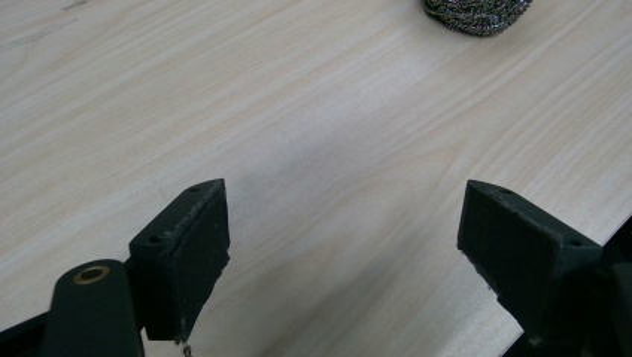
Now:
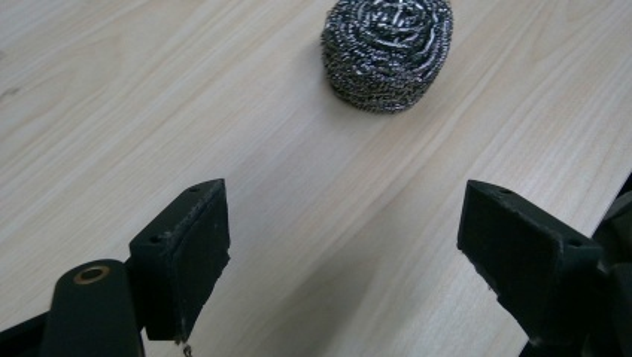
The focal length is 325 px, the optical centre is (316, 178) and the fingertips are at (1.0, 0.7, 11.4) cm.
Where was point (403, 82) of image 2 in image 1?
out of view
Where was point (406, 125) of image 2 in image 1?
[493, 48]
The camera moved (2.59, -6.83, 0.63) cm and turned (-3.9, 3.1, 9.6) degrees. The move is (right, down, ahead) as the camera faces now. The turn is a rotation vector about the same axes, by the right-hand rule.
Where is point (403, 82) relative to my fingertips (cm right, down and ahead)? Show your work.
In image 1: out of view, so can't triangulate
Depth ≈ 13.9 cm
Right of the camera = (x − centre x) × depth / focal length = (403 − 316) × 13.9 / 325 = 3.7 cm
Down from the camera = (y − centre y) × depth / focal length = (82 − 178) × 13.9 / 325 = -4.1 cm
From the fingertips = (right, down, depth) − fingertips = (3.7, -4.1, 13.9) − (1.0, 0.7, 11.4) = (2.7, -4.8, 2.5) cm
Between the fingers? no
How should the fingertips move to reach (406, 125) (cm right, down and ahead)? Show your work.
In image 1: (493, 48)
Lens distortion: small
With the camera's turn undone = (493, 48) rotated by (3.9, -3.1, -9.6) degrees = (450, -1)
Shift in y = -1 − 125 = -126 px
Pixels from centre = -1 − 178 = -179 px
Depth = (focal length × move down − pixels from centre × move ahead) / shift = (325 × (-6.83) − (-179) × 0.63) / (-126) = (-2219.75 − (-112.77)) / (-126) = -2106.98 / (-126) = 16.7 cm
Right of the camera = (x − centre x) × depth / focal length = (406 − 316) × 16.7 / 325 = 4.6 cm
Down from the camera = (y − centre y) × depth / focal length = (125 − 178) × 16.7 / 325 = -2.7 cm
From the fingertips = (right, down, depth) − fingertips = (4.6, -2.7, 16.7) − (1.0, 0.7, 11.4) = (3.6, -3.4, 5.3) cm
Between the fingers? no
